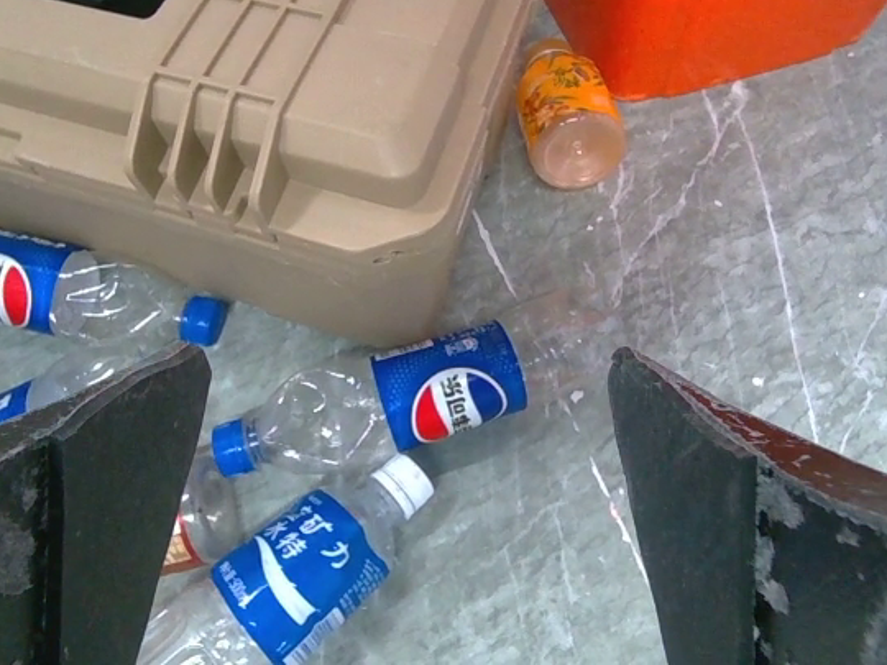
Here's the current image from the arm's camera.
In the pointing direction, the distance still to close between the jaws and the white cap is 7.6 cm.
The left/right displacement of the Pepsi bottle near column 33, row 283 relative to the tool tip is 23.3 cm to the left.
The Euclidean distance from the gripper fingertips to the tan toolbox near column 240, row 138 is 15.4 cm.
The left/right displacement of the white cap relative to the tool tip is 1.4 cm to the left.
Along the tool axis, the Pepsi bottle near column 33, row 283 sits beyond the tool tip by 17.7 cm.
With respect to the fingers, the small orange bottle near column 569, row 119 is located on the right.
